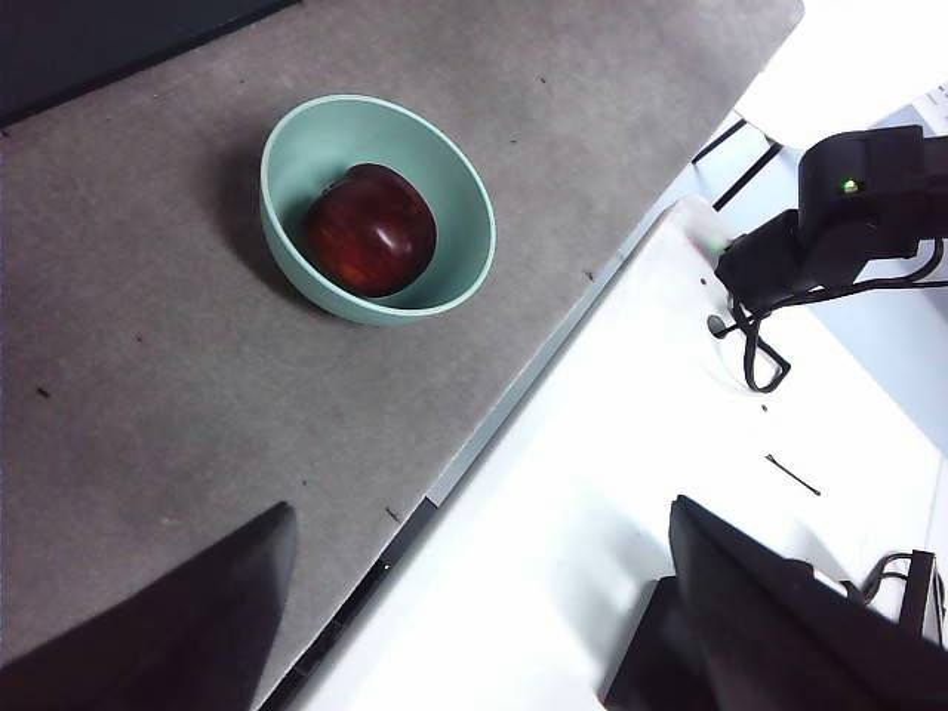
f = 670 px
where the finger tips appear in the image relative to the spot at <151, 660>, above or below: Above.
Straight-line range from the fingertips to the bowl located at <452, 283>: 239 millimetres.
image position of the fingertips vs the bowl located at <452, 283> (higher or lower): Lower.
